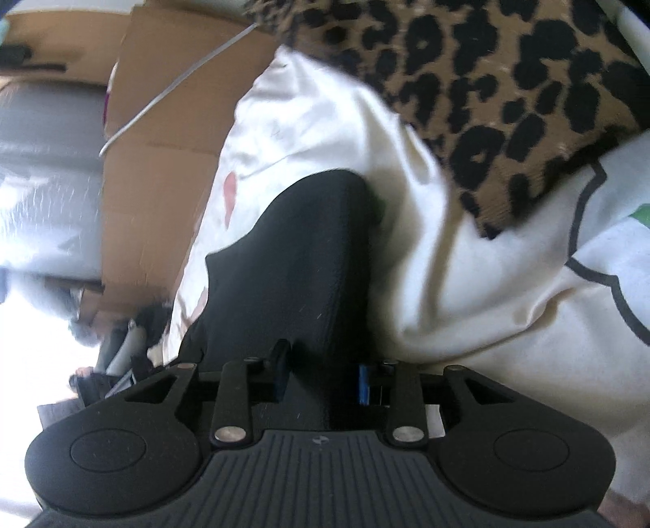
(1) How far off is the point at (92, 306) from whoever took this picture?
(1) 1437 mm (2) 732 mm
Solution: (2) 732 mm
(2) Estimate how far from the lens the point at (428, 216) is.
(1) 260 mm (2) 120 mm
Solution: (2) 120 mm
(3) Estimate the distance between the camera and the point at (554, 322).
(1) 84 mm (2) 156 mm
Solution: (1) 84 mm
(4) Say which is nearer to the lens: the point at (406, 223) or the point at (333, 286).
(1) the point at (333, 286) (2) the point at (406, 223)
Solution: (1) the point at (333, 286)
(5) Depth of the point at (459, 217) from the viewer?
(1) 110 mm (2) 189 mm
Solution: (1) 110 mm
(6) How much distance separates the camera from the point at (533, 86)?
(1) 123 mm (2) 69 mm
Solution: (2) 69 mm
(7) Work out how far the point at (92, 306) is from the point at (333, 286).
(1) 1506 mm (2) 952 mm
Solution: (2) 952 mm
